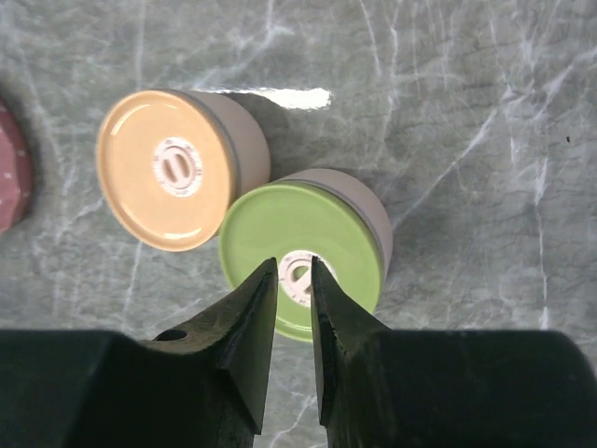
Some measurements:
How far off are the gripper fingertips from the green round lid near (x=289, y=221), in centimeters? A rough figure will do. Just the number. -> 9
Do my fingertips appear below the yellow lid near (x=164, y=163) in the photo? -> yes
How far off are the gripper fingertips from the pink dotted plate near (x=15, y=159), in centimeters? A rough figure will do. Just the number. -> 38
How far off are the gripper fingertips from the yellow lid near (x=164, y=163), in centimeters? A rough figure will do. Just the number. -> 16
